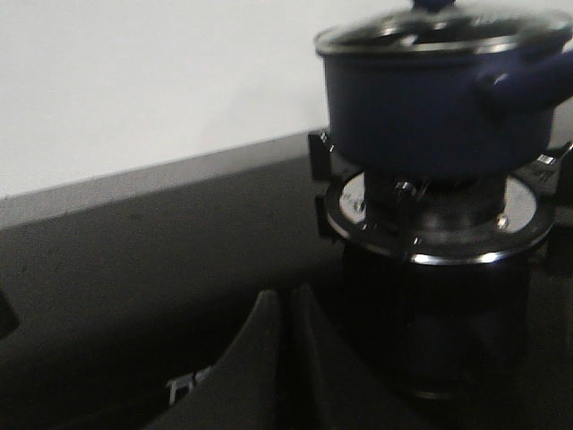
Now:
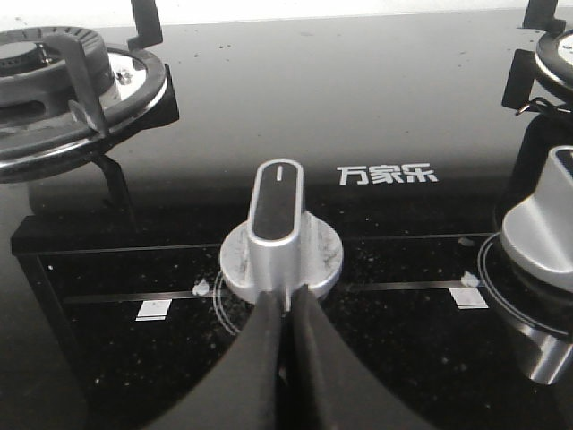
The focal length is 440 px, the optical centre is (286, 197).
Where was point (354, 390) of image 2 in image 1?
on the gripper
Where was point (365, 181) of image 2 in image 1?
hidden
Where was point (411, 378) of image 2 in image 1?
out of view
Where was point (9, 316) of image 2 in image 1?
out of view
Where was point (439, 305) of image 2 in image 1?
out of view
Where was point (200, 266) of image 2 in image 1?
out of view
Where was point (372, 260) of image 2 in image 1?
out of view
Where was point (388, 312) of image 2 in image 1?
out of view
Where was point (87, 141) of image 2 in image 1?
out of view
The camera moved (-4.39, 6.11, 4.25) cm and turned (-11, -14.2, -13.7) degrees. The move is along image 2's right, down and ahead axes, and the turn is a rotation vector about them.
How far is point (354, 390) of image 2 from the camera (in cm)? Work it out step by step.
Match in image 1: it moves with the camera, so can't triangulate
Depth ≈ 7.1 cm
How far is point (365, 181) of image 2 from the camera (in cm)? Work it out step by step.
Match in image 1: hidden, so can't triangulate
Depth ≈ 22.5 cm
